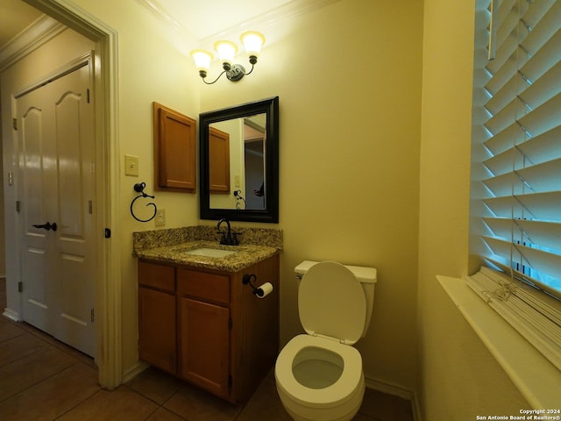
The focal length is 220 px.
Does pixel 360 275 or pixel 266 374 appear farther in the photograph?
pixel 266 374

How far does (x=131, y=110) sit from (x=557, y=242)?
75.2 inches

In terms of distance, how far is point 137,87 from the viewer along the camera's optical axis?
1.42m

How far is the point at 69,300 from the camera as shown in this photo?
1672 millimetres

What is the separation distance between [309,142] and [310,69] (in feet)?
1.62

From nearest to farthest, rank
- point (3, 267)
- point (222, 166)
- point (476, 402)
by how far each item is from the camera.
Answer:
point (476, 402), point (222, 166), point (3, 267)

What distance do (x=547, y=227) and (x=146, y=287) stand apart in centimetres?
177

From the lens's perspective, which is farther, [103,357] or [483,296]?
[103,357]

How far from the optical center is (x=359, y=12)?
1368 millimetres

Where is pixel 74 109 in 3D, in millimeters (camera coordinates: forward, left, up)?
(1567, 1479, 726)

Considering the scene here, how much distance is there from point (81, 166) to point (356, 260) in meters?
2.00

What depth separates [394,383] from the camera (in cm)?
132

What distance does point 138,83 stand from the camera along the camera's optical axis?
1435 millimetres

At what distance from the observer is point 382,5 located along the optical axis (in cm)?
131

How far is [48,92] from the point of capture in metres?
1.72

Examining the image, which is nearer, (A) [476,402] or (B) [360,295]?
(A) [476,402]

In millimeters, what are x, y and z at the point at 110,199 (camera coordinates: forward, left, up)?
(1297, 1006, 65)

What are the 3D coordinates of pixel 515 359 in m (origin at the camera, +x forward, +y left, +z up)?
(0.36, -0.39, -0.25)

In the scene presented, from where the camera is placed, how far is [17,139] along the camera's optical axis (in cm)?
196

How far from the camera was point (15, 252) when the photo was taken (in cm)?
202

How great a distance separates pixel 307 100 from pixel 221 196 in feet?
3.22

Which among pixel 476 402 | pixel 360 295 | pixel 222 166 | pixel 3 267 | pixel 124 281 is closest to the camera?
pixel 476 402

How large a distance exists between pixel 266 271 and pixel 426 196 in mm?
1002
